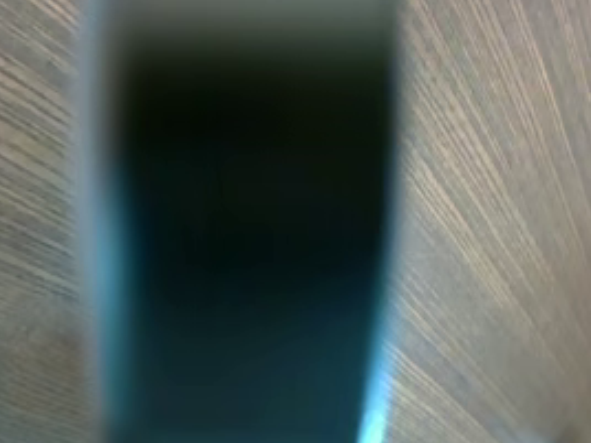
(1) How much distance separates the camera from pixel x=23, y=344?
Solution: 8.1 inches
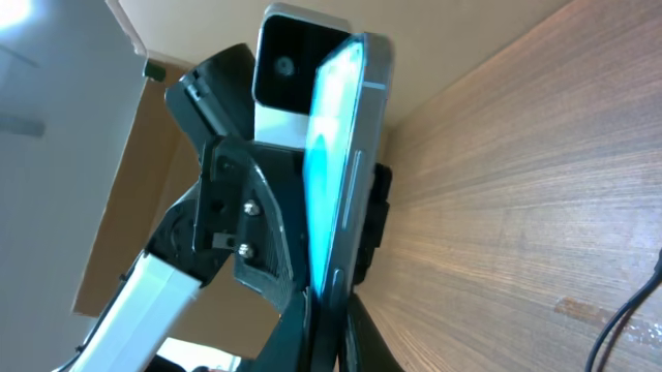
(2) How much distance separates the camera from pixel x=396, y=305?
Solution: 25.8 inches
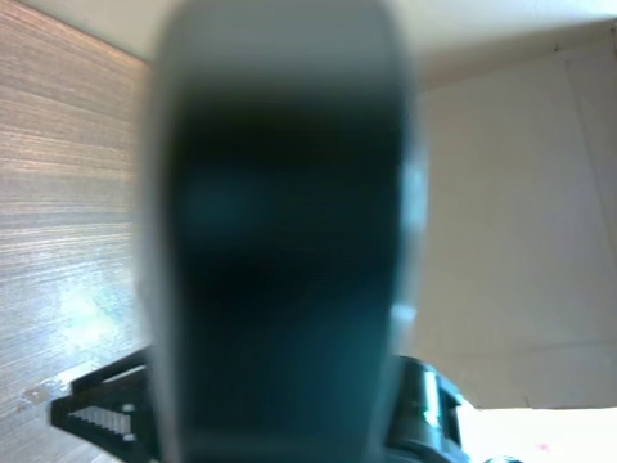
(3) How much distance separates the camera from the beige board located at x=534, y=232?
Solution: 38.6 inches
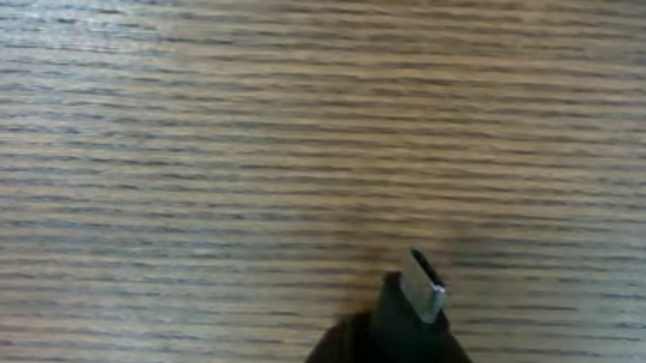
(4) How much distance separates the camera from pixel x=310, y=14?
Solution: 3.1 inches
